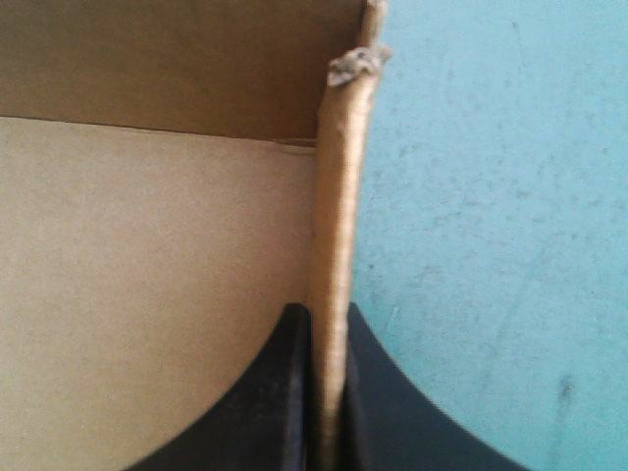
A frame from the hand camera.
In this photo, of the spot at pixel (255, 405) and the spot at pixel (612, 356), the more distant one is the spot at pixel (612, 356).
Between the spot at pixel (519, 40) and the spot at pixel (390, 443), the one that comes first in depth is the spot at pixel (390, 443).
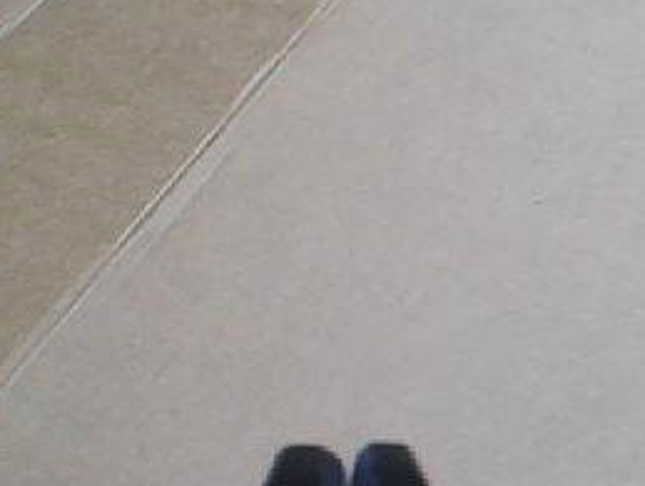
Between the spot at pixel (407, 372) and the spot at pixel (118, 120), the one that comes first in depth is the spot at pixel (407, 372).
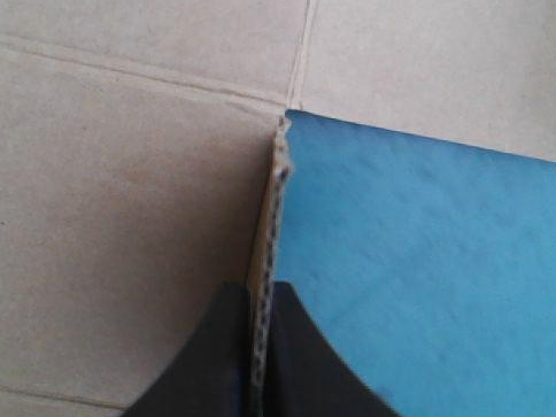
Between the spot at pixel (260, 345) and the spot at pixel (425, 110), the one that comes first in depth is the spot at pixel (260, 345).
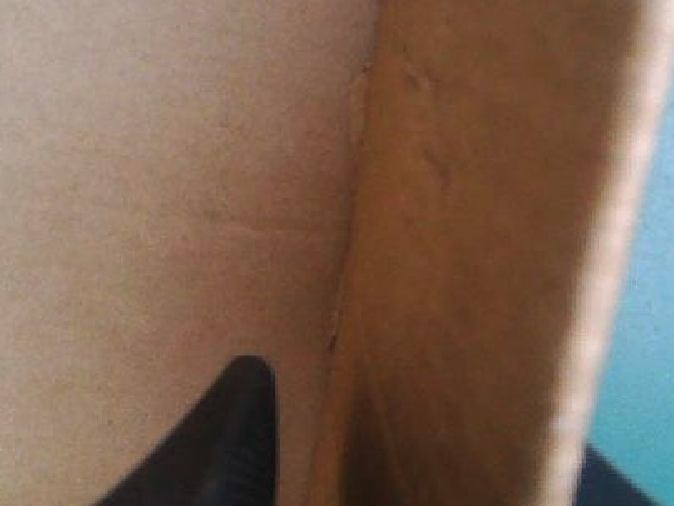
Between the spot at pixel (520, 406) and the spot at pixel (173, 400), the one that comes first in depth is the spot at pixel (520, 406).
